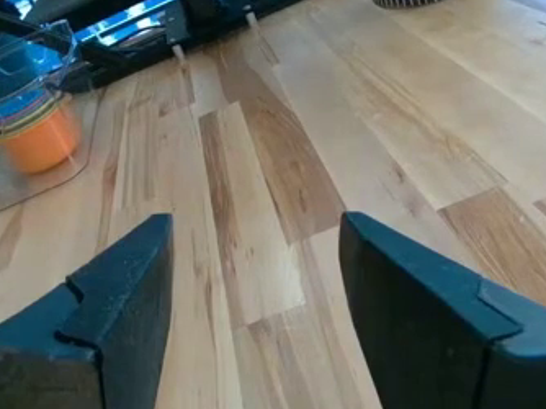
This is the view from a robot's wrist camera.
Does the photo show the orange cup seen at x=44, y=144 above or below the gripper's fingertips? Above
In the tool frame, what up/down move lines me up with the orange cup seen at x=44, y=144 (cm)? down 12.5
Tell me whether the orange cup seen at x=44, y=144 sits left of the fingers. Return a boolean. True
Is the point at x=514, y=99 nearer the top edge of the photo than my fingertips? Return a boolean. True
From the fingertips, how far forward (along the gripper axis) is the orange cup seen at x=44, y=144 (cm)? 38.8
